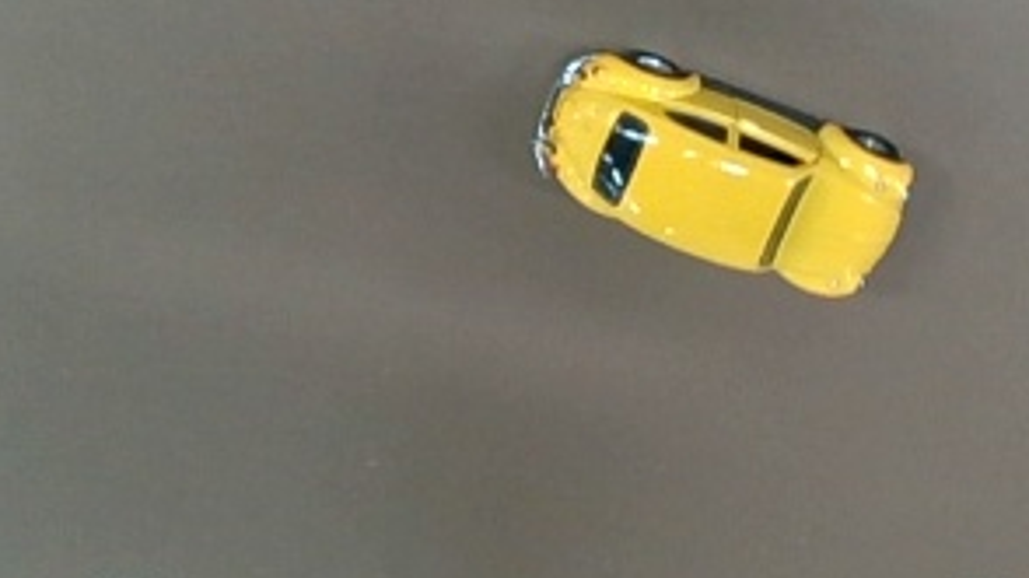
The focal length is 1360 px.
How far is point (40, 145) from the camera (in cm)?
40.9
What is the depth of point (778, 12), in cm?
39.3
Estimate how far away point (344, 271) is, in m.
0.421
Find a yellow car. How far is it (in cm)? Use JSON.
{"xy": [719, 173], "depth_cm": 37.1}
